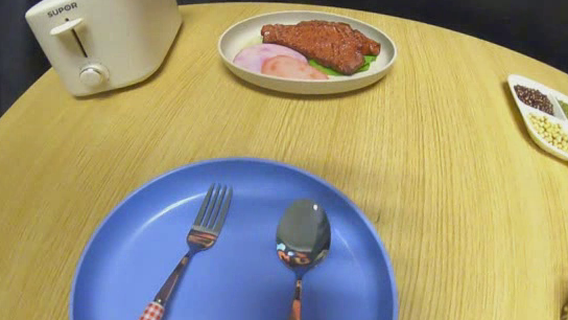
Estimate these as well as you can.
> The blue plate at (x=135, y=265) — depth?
In this image, the depth of the blue plate at (x=135, y=265) is roughly 20.7 centimetres.
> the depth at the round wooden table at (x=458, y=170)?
Seen from the camera, the round wooden table at (x=458, y=170) lies at a depth of 27.6 centimetres.
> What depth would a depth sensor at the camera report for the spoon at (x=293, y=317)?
The distance between the camera and the spoon at (x=293, y=317) comes out to 17.8 centimetres.
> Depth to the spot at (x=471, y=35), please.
The camera is separated from the spot at (x=471, y=35) by 55.8 centimetres.
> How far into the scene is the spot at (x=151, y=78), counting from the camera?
Measured from the camera, the spot at (x=151, y=78) is 39.1 centimetres away.
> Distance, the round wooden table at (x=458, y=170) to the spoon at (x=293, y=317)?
The round wooden table at (x=458, y=170) and the spoon at (x=293, y=317) are 20.3 centimetres apart.
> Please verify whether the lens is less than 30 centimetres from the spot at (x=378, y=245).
yep
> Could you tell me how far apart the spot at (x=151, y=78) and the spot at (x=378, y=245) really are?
The direct distance between the spot at (x=151, y=78) and the spot at (x=378, y=245) works out to 34.2 centimetres.
